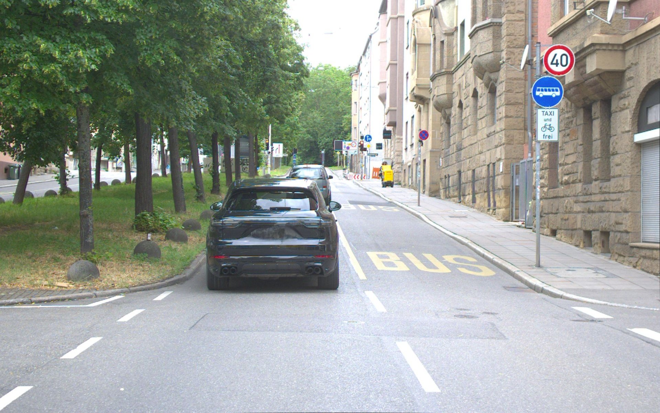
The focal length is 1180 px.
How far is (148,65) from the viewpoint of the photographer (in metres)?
18.3

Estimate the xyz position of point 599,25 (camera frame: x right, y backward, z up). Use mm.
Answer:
(5571, -24129, 3590)

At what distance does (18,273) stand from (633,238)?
471 inches

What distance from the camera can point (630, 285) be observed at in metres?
19.7

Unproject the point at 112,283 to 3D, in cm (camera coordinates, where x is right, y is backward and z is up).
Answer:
(-320, -1750, -120)

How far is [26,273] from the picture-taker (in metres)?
17.8

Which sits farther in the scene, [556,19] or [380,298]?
[556,19]

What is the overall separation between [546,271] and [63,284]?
903cm

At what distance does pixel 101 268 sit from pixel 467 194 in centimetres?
3238

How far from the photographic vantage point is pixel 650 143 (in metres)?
22.4

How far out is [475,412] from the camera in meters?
8.32

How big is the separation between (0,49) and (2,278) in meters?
3.33

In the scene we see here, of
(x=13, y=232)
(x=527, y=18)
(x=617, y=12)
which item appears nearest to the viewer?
(x=617, y=12)

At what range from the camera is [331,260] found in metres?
16.6

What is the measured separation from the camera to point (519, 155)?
37.1m

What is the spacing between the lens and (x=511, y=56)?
124 feet

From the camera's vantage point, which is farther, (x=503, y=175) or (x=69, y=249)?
(x=503, y=175)

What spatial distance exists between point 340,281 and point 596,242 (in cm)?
1105

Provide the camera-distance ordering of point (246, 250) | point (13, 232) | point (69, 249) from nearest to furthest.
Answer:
point (246, 250) < point (69, 249) < point (13, 232)

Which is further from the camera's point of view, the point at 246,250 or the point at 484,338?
the point at 246,250

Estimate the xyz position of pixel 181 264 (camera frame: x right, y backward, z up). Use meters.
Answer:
(-2.54, -20.44, -1.07)

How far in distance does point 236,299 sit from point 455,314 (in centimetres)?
314

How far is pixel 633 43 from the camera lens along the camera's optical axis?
22772 millimetres
